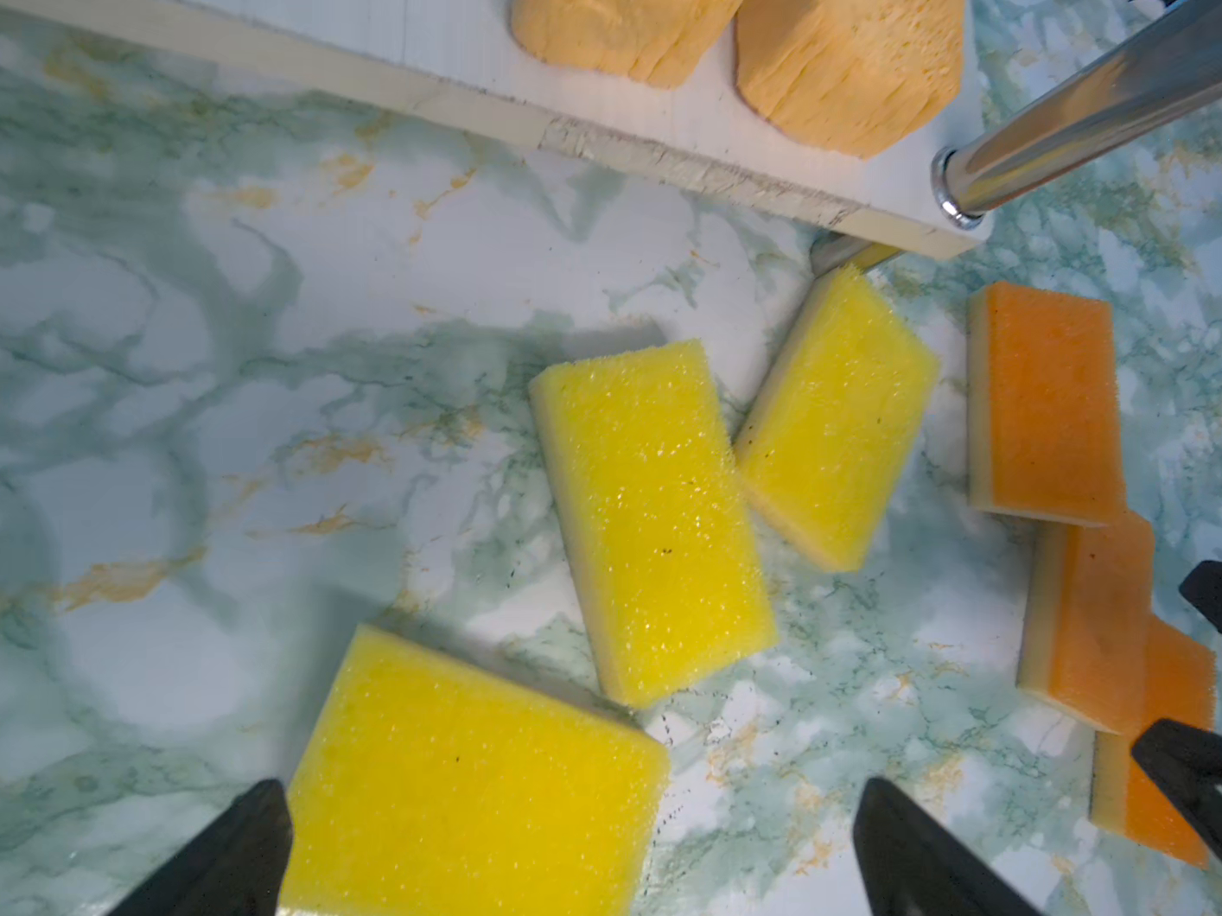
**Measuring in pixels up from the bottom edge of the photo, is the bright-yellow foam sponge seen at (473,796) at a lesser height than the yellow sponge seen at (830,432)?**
yes

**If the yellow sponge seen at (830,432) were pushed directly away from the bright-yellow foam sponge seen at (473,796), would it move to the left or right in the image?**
right

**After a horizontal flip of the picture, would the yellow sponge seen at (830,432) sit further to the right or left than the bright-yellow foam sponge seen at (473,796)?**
left

